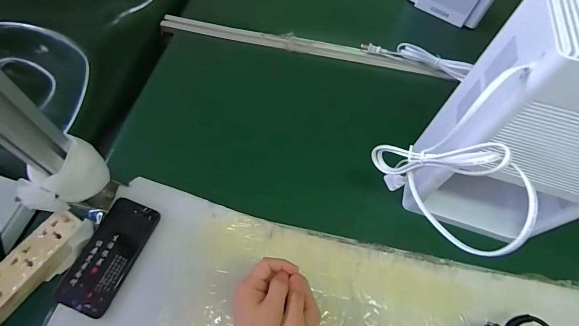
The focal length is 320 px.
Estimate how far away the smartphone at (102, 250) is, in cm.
46.3
